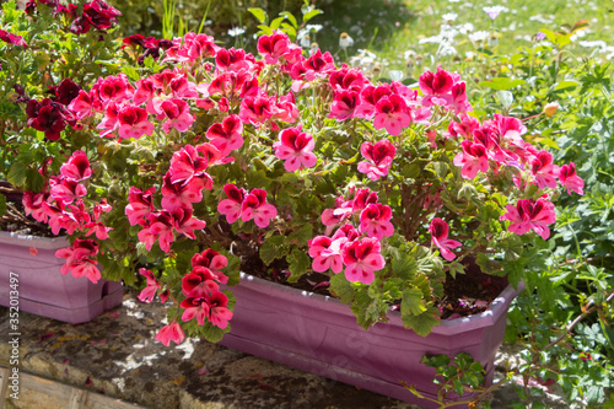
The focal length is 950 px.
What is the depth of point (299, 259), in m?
1.184
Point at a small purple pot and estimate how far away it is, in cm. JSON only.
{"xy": [357, 346], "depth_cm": 122.5}
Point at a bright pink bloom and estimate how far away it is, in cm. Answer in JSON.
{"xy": [531, 216], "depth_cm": 111.7}
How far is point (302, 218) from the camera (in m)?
1.194
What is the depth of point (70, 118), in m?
1.231
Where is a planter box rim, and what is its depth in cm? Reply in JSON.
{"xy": [396, 316], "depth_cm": 115.9}
